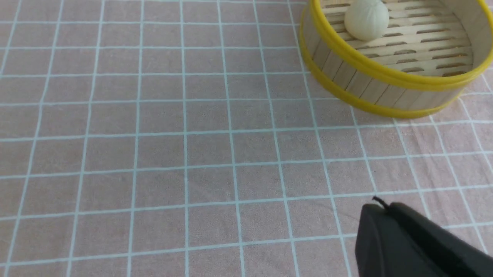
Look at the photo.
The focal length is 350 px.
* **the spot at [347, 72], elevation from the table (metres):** 0.040
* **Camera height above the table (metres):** 0.317
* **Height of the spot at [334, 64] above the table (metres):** 0.037
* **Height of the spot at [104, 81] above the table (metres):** 0.000
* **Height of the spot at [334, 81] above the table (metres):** 0.017
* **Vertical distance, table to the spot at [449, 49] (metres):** 0.034
